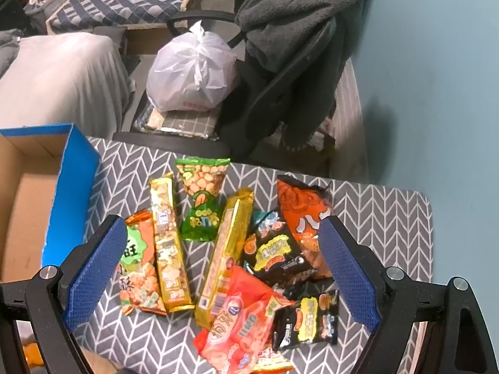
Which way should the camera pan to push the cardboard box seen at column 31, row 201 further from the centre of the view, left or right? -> Right
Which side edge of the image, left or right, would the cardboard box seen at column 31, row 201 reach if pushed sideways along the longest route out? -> Right
